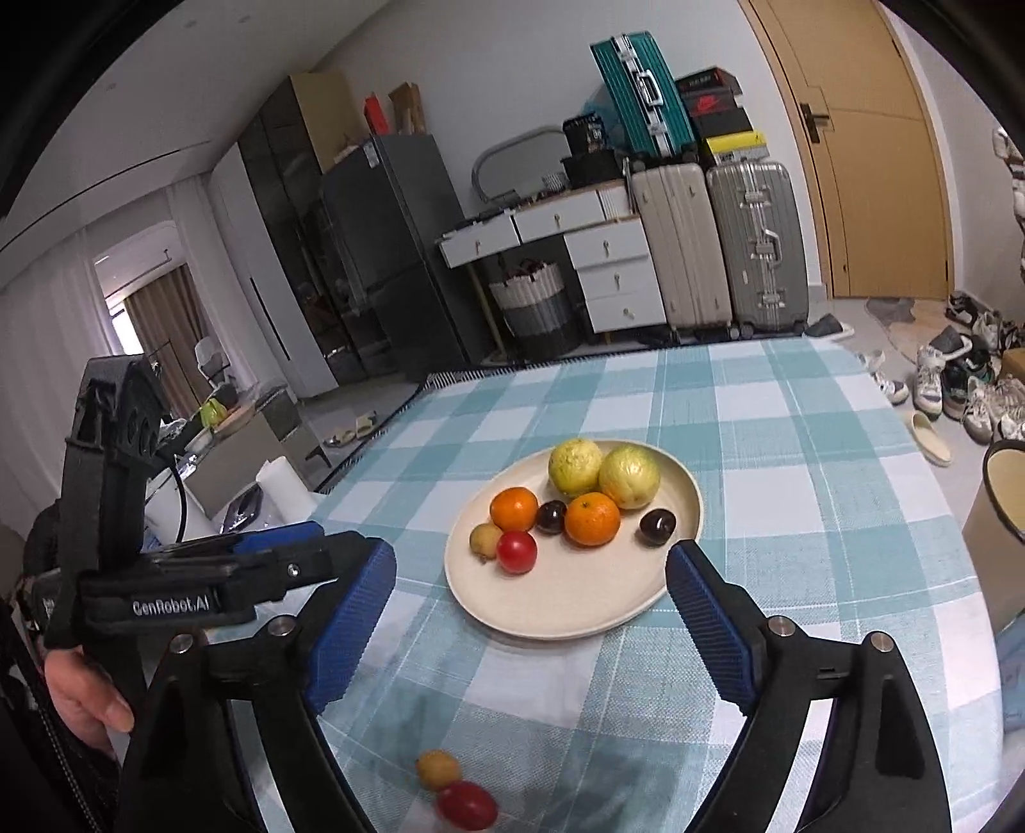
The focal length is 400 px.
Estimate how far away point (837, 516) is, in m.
0.228
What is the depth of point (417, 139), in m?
1.979
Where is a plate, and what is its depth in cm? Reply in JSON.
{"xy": [578, 591], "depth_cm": 26.3}
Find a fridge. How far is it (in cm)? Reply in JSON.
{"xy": [389, 198], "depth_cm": 191.1}
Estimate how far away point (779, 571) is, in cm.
21.7
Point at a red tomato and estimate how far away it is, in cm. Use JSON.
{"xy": [517, 548], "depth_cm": 27.9}
